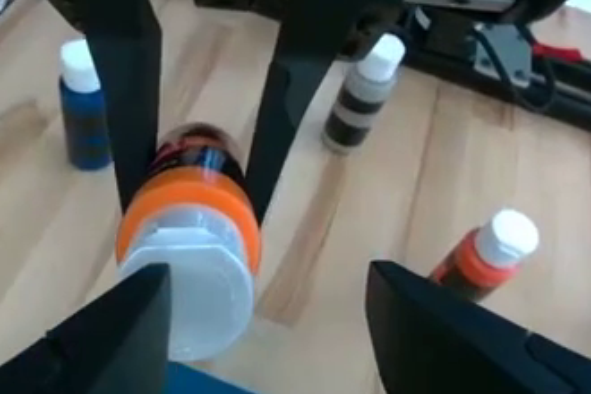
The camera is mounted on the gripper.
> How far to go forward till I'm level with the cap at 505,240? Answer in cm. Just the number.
18.6
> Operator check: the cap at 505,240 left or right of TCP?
right
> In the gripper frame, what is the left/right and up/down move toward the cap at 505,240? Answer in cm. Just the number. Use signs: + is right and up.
13.8, -7.8
